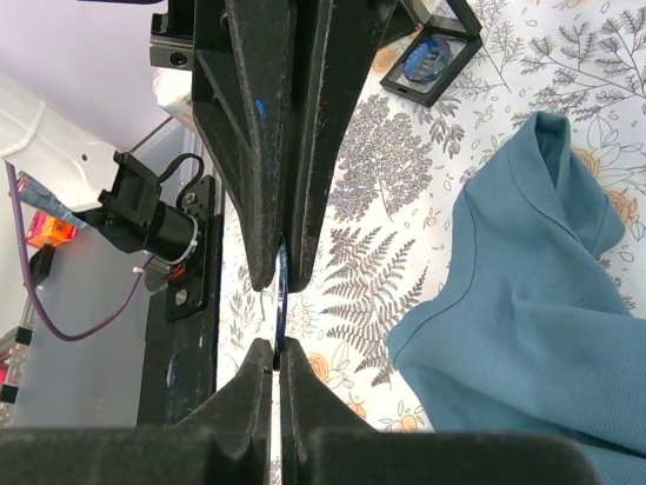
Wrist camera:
### Looking down from my wrist, is the garment at pixel (530, 341) off to my left?
(A) Yes (B) No
(B)

### distance from camera to the garment at pixel (530, 341)?
(A) 37 cm (B) 26 cm
(B)

